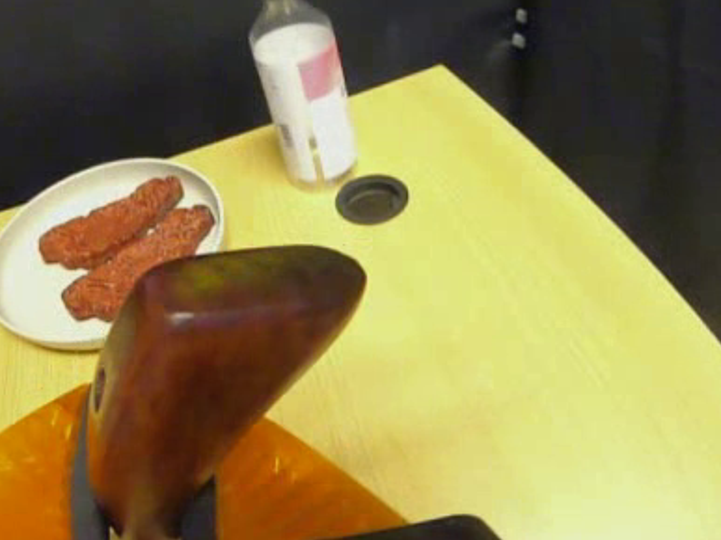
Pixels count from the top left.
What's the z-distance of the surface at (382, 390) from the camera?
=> about 0.329 m
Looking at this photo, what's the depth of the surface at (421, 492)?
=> about 0.284 m
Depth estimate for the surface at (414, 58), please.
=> about 0.706 m
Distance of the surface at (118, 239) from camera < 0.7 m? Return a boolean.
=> true
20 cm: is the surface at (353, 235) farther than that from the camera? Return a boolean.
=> true
